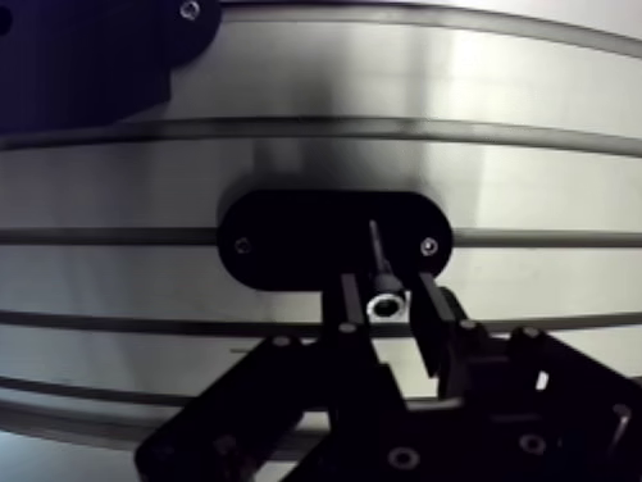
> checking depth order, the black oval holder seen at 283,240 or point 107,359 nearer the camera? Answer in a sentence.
Between the black oval holder seen at 283,240 and point 107,359, the lens is nearest to the black oval holder seen at 283,240.
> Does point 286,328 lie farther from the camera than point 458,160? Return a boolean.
True
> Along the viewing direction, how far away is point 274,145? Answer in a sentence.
From the lens, point 274,145 is about 0.206 meters away.
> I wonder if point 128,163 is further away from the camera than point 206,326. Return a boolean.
False
